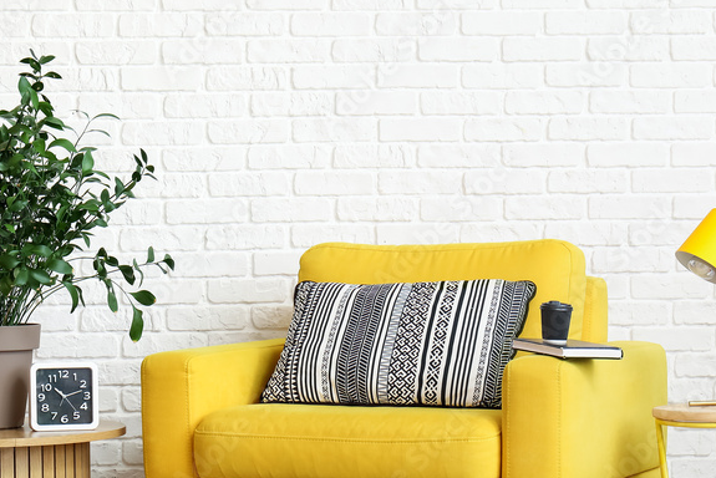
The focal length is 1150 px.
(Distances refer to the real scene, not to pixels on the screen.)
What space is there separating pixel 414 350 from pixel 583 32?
1.23 metres

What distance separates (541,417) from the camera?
7.94ft

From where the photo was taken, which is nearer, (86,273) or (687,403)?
(687,403)

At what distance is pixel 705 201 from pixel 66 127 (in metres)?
1.87

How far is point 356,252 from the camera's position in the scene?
3.23 m

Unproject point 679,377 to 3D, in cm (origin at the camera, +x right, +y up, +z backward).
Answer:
(95, -41, -345)

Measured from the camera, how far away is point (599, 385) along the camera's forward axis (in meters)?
2.61

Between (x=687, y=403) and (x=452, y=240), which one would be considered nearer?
(x=687, y=403)

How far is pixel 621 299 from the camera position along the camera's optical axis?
346cm

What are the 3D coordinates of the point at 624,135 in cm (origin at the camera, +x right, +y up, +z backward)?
(79, 31, -348)

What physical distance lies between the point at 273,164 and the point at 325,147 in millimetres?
165

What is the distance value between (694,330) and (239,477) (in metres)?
1.55

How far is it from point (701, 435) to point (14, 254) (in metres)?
2.06

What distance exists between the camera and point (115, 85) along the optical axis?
3411 mm

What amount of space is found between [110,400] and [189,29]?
3.70 feet

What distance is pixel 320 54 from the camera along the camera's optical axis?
3.45 m

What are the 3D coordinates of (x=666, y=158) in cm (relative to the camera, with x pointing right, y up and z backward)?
(92, 24, -348)

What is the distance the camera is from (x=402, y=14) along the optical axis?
11.4 feet

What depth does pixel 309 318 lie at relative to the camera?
9.79 feet

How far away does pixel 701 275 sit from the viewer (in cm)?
271

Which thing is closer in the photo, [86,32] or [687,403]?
[687,403]
